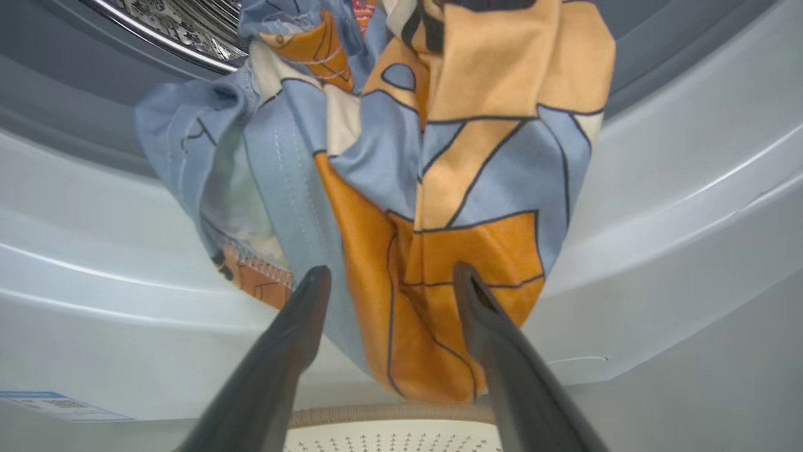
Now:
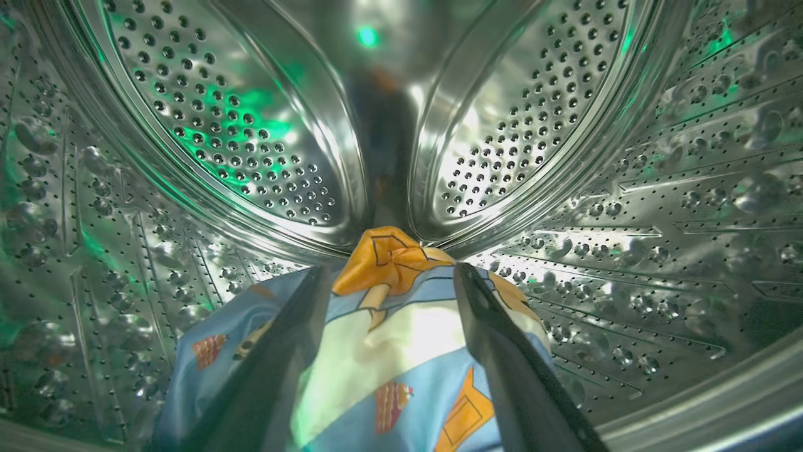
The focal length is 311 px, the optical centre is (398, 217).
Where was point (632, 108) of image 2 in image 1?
out of view
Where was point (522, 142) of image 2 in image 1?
out of view
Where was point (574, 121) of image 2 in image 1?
out of view
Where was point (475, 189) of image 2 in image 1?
out of view
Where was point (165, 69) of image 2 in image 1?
out of view
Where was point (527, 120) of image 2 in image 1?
out of view
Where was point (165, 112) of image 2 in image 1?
out of view
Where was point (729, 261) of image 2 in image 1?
out of view
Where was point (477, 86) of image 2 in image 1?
out of view
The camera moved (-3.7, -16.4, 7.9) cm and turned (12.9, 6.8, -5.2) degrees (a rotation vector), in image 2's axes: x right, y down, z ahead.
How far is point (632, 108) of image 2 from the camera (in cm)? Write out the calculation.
Same point in image 1: out of view, so can't triangulate
Depth by eye ≈ 30.0 cm
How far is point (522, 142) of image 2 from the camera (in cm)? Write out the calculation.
Same point in image 1: out of view, so can't triangulate
Depth by eye ≈ 34.5 cm
